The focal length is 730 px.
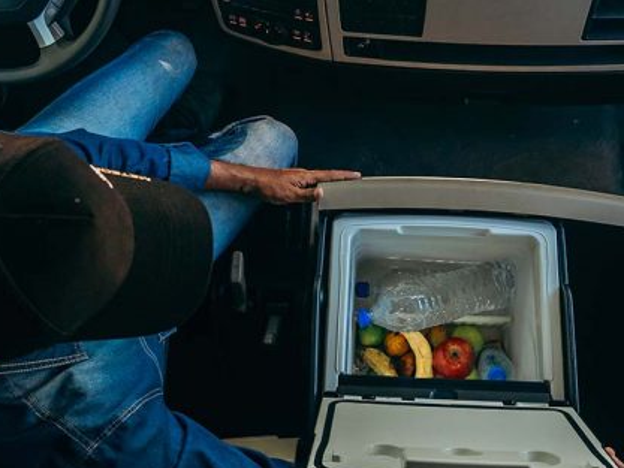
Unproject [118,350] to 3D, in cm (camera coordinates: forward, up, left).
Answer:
(129, -19, 32)

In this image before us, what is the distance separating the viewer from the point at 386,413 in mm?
1352

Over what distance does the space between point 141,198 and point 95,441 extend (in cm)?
39

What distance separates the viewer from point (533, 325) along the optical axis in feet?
5.29

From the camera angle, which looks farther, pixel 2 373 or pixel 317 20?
pixel 317 20

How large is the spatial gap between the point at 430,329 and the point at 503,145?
737mm

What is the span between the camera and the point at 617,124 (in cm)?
224

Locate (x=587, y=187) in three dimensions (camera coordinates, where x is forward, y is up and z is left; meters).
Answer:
(2.17, 0.14, -0.84)

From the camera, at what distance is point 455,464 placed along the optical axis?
46.0 inches

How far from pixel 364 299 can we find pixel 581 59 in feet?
2.77

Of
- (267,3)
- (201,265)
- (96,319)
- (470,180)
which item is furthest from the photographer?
(267,3)

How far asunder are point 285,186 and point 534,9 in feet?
2.38

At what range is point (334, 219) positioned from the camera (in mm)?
1590

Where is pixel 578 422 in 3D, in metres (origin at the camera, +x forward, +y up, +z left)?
(1.30, -0.33, -0.47)

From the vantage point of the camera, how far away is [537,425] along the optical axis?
1.31 metres

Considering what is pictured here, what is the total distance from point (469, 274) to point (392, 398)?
541 millimetres

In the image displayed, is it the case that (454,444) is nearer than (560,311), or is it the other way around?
(454,444)

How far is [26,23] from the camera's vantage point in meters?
1.48

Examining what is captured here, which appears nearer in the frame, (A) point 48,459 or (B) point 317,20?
(A) point 48,459

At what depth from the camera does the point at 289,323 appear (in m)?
1.95

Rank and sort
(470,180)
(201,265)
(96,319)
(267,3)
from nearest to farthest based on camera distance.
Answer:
(96,319), (201,265), (470,180), (267,3)

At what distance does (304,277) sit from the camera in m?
1.96

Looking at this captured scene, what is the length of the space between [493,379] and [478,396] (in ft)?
0.69
